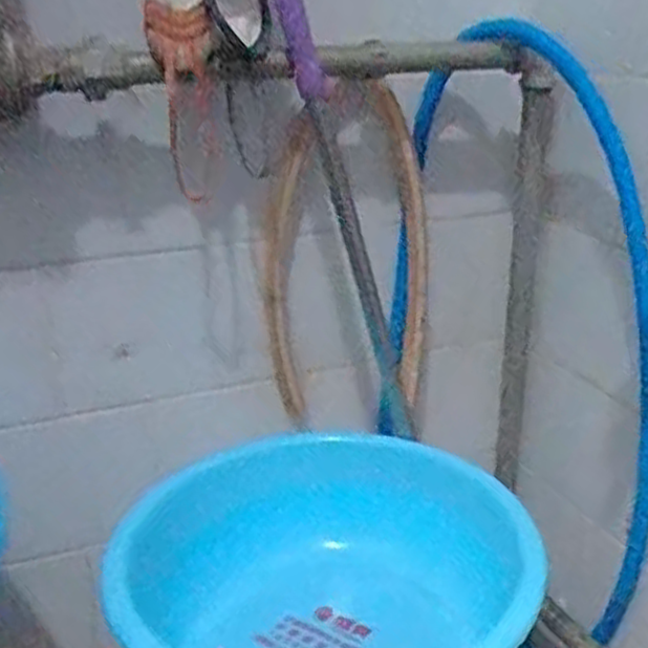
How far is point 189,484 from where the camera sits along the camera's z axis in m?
0.754

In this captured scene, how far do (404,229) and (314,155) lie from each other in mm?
140

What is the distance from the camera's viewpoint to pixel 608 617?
869 millimetres

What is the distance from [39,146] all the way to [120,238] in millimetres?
126

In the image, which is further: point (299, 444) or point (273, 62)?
point (299, 444)

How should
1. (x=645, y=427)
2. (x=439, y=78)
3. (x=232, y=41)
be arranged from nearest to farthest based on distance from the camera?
(x=232, y=41), (x=645, y=427), (x=439, y=78)

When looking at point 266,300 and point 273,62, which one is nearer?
point 273,62

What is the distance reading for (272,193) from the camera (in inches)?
32.18

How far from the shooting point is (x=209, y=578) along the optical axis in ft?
2.387

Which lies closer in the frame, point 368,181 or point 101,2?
point 101,2

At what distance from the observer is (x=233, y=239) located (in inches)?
33.06

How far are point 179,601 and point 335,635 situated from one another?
0.141m

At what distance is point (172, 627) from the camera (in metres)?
0.695

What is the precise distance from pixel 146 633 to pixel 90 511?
245 mm

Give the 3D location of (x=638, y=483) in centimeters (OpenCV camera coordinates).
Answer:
(31.1, 15.8, 80.7)

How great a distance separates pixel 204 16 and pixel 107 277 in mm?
270

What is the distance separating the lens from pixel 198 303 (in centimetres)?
87.3

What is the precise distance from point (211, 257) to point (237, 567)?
0.305 m

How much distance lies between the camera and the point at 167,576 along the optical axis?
28.17 inches

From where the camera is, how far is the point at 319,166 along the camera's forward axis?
80.4 centimetres

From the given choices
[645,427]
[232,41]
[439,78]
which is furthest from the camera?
[439,78]

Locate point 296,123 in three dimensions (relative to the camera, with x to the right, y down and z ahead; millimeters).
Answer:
(-25, -184, 768)

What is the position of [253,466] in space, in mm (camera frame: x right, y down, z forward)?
(-67, 134, 778)
